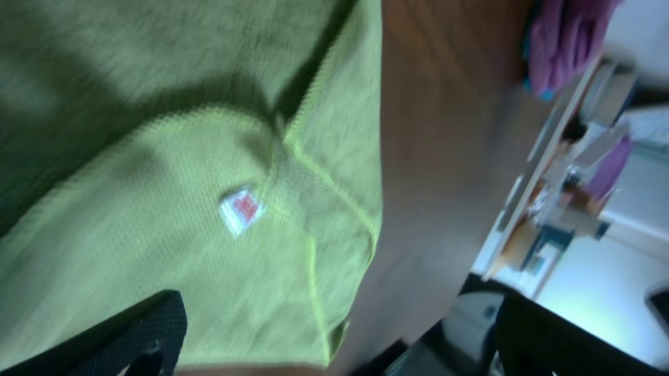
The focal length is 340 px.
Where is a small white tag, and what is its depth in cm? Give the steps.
Location: (240, 209)
Opposite edges: (226, 223), (253, 196)
Size in the image = √((253 - 226)² + (223 - 196)²) = 38 px
Actual size ≈ 1.8 cm
Distance = focal length × actual size / size in the image = 340 × 1.8 / 38 = 16.1 cm
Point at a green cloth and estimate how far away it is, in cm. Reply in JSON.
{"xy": [121, 238], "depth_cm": 12.5}
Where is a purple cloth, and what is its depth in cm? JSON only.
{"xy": [570, 24], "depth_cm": 36.8}
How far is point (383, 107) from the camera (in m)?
0.230
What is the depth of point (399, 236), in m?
0.368
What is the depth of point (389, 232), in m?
0.340
